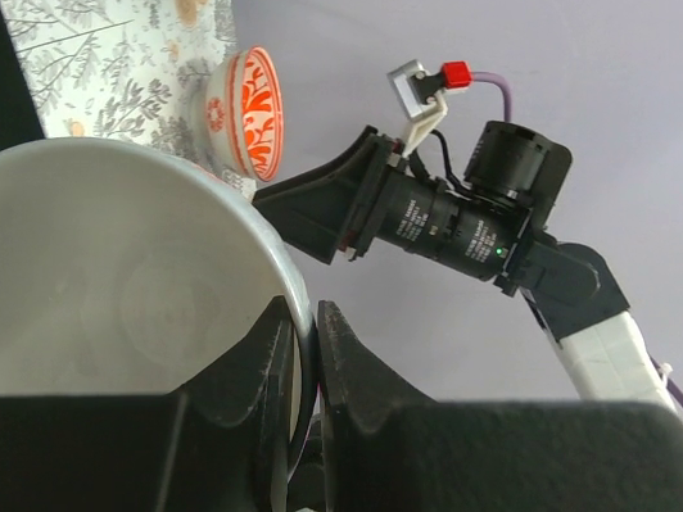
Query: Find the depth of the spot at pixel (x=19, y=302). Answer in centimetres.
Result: 15.9 cm
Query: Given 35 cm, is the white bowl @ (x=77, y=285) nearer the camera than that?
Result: Yes
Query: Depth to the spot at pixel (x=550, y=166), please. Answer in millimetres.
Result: 389 mm
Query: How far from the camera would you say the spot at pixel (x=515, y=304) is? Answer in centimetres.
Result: 67.6 cm
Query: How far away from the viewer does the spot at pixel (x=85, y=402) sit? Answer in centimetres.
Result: 3.3 cm
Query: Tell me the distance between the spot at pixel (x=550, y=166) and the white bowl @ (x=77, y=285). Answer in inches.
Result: 13.5 in
